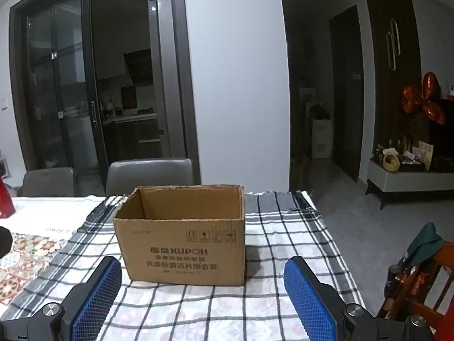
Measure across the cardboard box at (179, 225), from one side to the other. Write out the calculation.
True span ≈ 20.6 cm
Edge pixels: (179, 186), (179, 283)
Span in the image = 283 - 186 = 97 px
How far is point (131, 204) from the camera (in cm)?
51.0
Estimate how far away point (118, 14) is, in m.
2.85
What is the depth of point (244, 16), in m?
1.22
